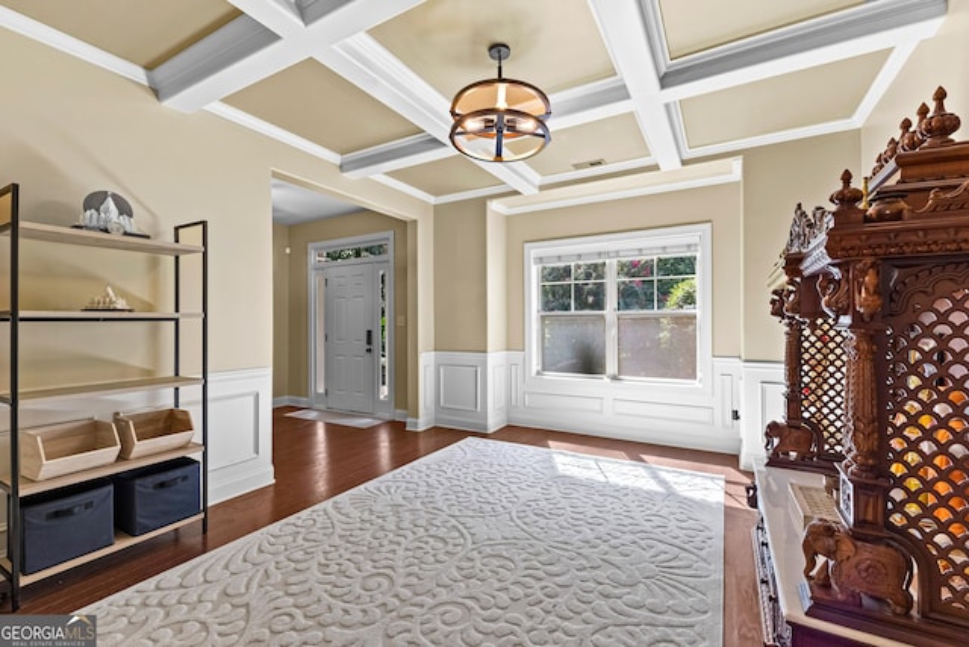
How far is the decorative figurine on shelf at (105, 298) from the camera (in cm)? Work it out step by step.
Endpoints: (83, 308), (133, 309)
True size ~ 26.6 cm
Size in pixels = sqrt((133 - 83)**2 + (309 - 308)**2) = 50 px
Focal length ~ 450 px
Distance = focal length * true size / size in pixels = 450 * 26.6 / 50 = 239.4 cm
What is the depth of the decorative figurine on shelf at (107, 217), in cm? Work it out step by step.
Endpoints: (74, 225), (149, 237)
True size ~ 39.6 cm
Size in pixels = sqrt((149 - 74)**2 + (237 - 225)**2) = 76 px
Distance = focal length * true size / size in pixels = 450 * 39.6 / 76 = 234.5 cm
